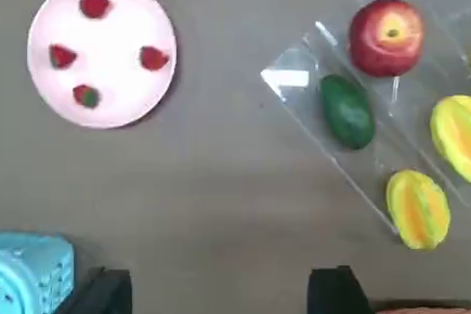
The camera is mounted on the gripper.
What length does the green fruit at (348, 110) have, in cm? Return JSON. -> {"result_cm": 9.5}
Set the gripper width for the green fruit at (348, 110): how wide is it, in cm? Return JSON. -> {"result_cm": 5.7}
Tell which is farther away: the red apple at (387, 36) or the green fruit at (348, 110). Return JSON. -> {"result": "green fruit"}
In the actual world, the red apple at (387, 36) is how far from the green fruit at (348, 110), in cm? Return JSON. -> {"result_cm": 10.7}
